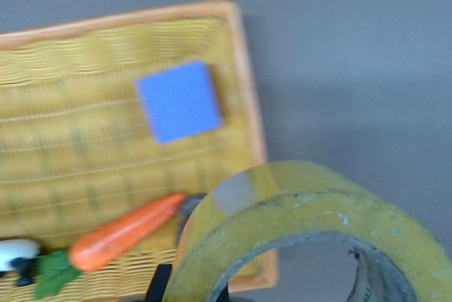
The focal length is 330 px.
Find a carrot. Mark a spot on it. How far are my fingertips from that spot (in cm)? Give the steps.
Where the fingertips would meet: pixel (190, 296), depth ~ 16.4 cm
Carrot: pixel (128, 230), depth ~ 36.0 cm
Forward = object depth - fingertip depth = 36.0 - 16.4 = 19.6 cm
Right of the fingertips ~ -8.0 cm
Down from the fingertips ~ 0.1 cm
Total distance = sqrt(forward**2 + right**2 + down**2) = sqrt(19.6**2 + (-8.0)**2 + 0.1**2) = 21.2 cm
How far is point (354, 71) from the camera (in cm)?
36.0
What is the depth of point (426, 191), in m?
0.40
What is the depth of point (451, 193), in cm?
40.1
